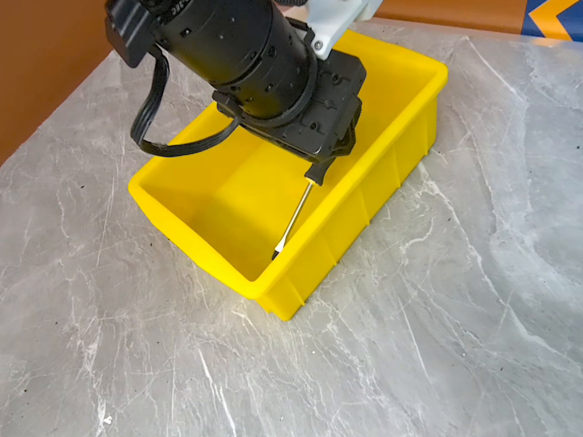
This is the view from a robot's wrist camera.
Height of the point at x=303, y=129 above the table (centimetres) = 11.7
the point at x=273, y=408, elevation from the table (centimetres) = 0.0
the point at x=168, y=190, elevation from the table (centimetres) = 5.2
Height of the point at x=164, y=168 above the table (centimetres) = 7.0
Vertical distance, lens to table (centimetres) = 29.9
